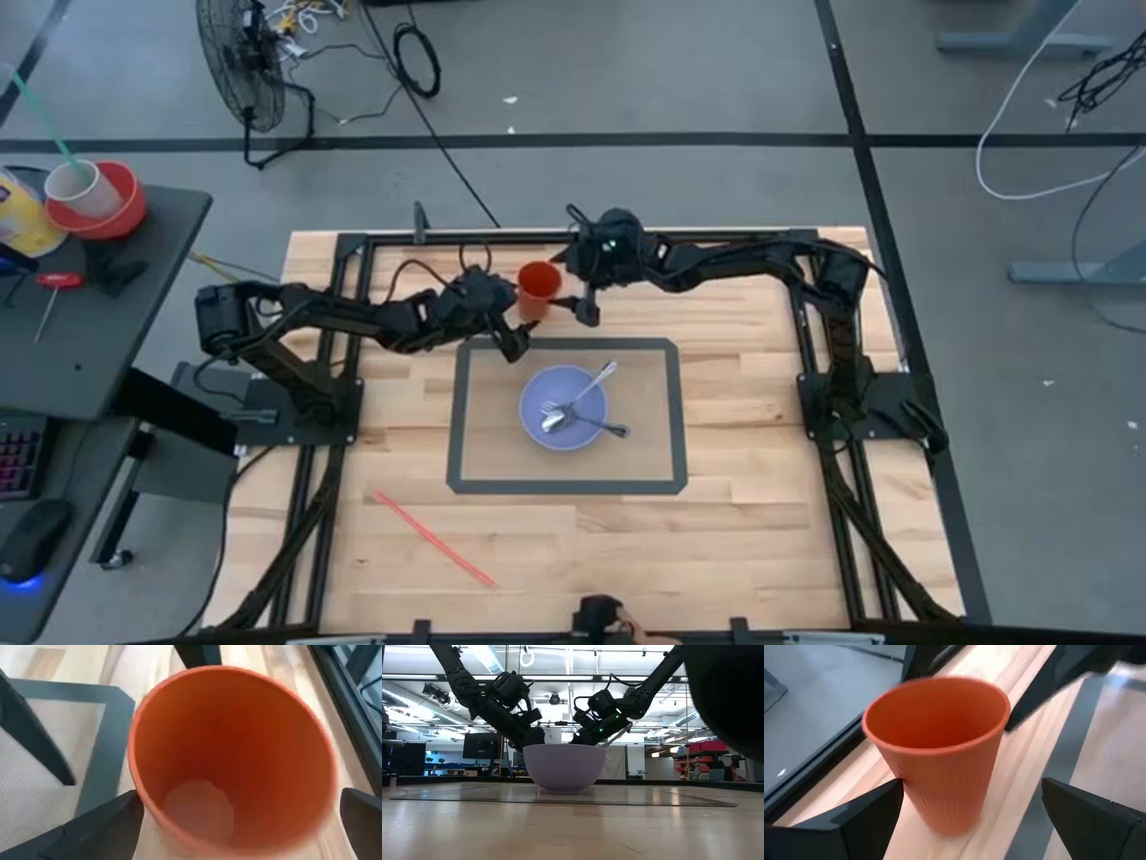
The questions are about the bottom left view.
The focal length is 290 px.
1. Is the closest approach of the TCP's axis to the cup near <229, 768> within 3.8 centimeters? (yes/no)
yes
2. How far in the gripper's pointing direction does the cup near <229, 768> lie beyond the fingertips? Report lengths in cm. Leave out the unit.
6.5
